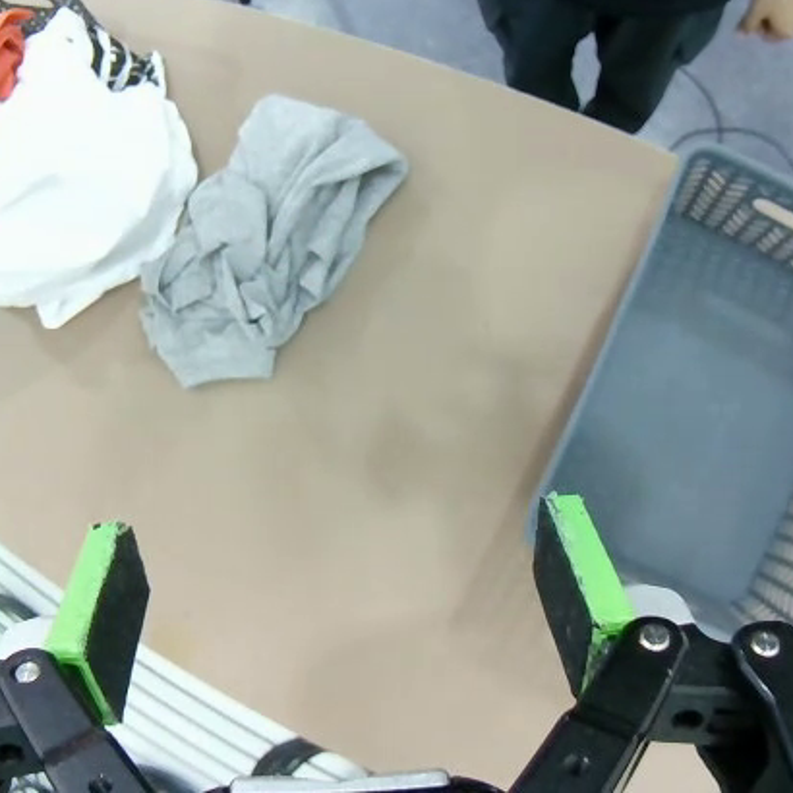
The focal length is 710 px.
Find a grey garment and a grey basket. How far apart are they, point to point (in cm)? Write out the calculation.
Grey garment: pixel (273, 231), depth ≈ 55.7 cm
Grey basket: pixel (724, 445), depth ≈ 52.3 cm
Difference across the image ≈ 40.6 cm
Depth difference = 55.7 − 52.3 = 3.4 cm
Total distance = √(difference across the image² + depth difference²) = √(40.6² + 3.4²) = 40.7 cm
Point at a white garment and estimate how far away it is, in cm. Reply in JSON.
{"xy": [41, 202], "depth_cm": 51.6}
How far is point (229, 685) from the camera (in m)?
0.57
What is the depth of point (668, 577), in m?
0.52
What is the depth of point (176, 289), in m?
0.58
